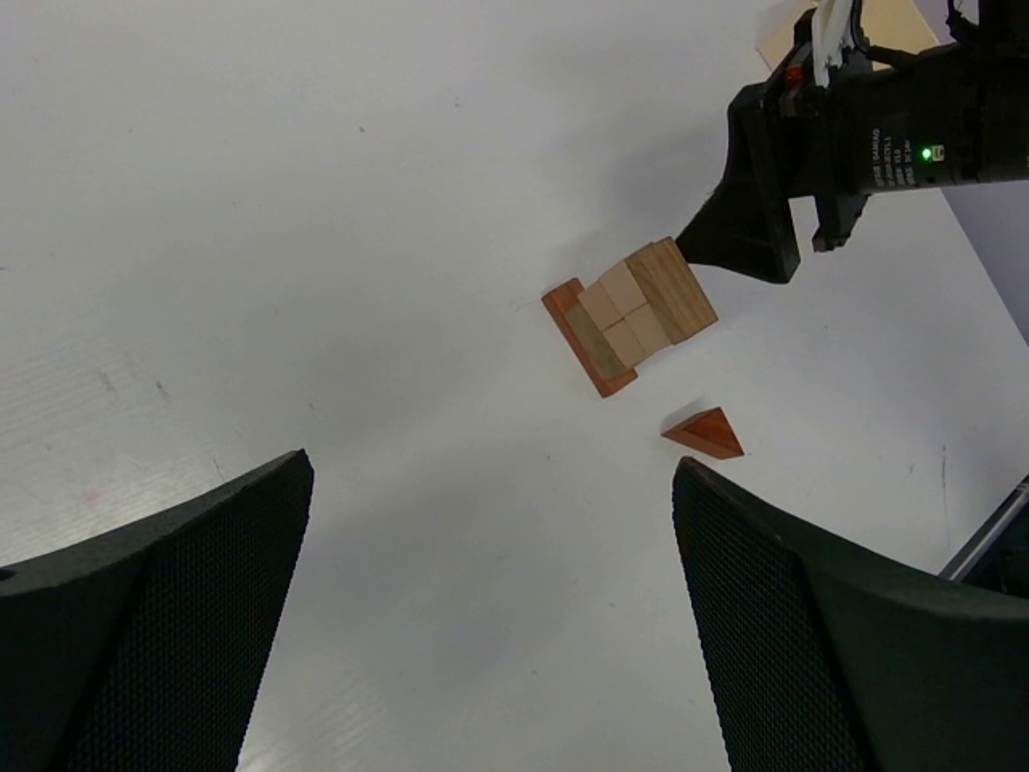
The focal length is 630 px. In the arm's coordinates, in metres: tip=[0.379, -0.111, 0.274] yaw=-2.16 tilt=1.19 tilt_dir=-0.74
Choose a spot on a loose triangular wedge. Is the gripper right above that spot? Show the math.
Loose triangular wedge: at (706, 436)
Spot straight below the gripper: (348, 527)
Error right in the image ≈ 0.255 m
Error up in the image ≈ 0.075 m
Image right, in the arm's axes = (cos(yaw), sin(yaw)) = (cos(-2.16), sin(-2.16)) = (-0.556, -0.831)
Image up, in the arm's axes = (-sin(yaw), cos(yaw)) = (0.831, -0.556)
Move = error right × image right + error up × image up = 0.255 × (-0.556, -0.831) + 0.075 × (0.831, -0.556) = (-0.079, -0.254) m
Target = tip + move = (0.379, -0.111) + (-0.079, -0.254) = (0.300, -0.365) m
Length of the move = √((-0.079)² + (-0.254)²) = 0.266 m
Lined up (within 0.02 m)? 0.266 ≥ 0.02, so no
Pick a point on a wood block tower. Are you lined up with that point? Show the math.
Wood block tower: at (631, 314)
Spot straight below the gripper: (348, 527)
Error right in the image ≈ 0.154 m
Error up in the image ≈ 0.134 m
Image right, in the arm's axes = (cos(yaw), sin(yaw)) = (cos(-2.16), sin(-2.16)) = (-0.556, -0.831)
Image up, in the arm's axes = (-sin(yaw), cos(yaw)) = (0.831, -0.556)
Move = error right × image right + error up × image up = 0.154 × (-0.556, -0.831) + 0.134 × (0.831, -0.556) = (0.026, -0.202) m
Target = tip + move = (0.379, -0.111) + (0.026, -0.202) = (0.405, -0.313) m
Length of the move = √(0.026² + (-0.202)²) = 0.204 m
Lined up (within 0.02 m)? 0.204 ≥ 0.02, so no
